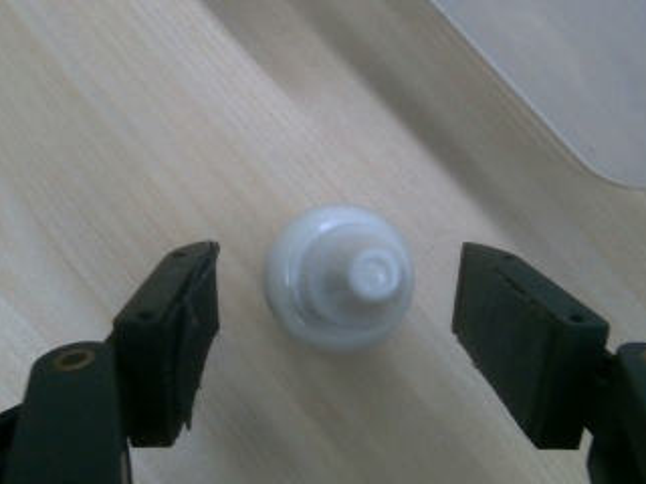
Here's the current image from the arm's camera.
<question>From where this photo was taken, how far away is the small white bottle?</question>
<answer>approximately 138 millimetres</answer>
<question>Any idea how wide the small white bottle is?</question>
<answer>approximately 46 millimetres</answer>
